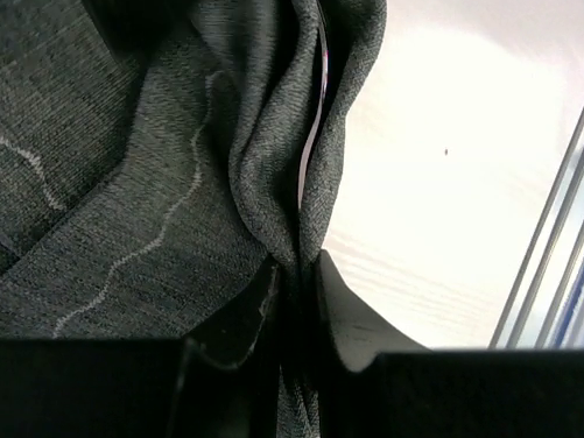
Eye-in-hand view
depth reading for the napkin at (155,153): 0.142 meters
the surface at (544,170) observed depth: 0.260 meters
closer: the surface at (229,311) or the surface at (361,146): the surface at (229,311)
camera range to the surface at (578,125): 0.270 meters
